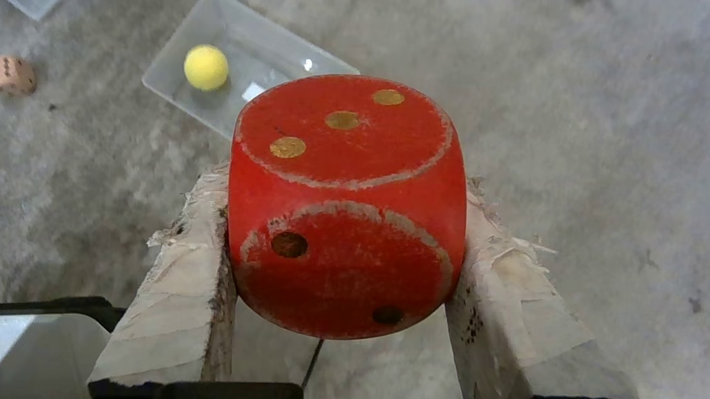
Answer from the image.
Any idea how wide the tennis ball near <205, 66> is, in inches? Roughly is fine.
Around 3 in across.
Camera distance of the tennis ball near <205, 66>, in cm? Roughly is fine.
Roughly 65 cm from the viewpoint.
